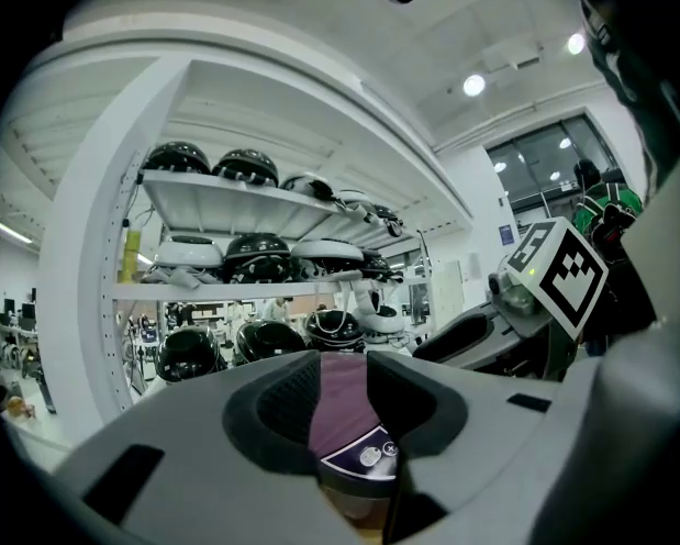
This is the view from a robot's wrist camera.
When pixel (481, 178) and pixel (212, 153) are compared by camera distance, the farther is pixel (481, 178).
A string stretched from pixel (378, 315) to pixel (340, 164) would measure 1.54 m.
The distance from the camera to pixel (190, 246) comes out to 0.47 m.
Measured from the camera, pixel (378, 315) is 1.08 m away.
The distance between the lens and pixel (340, 164) is 1.58 m.
